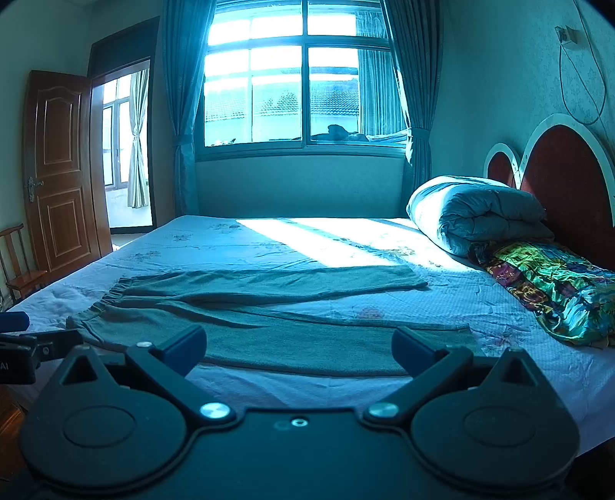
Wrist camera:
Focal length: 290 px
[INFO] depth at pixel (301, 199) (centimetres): 199
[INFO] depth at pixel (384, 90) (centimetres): 196
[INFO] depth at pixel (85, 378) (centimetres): 7
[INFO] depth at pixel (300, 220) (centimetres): 152
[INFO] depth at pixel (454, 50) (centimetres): 149
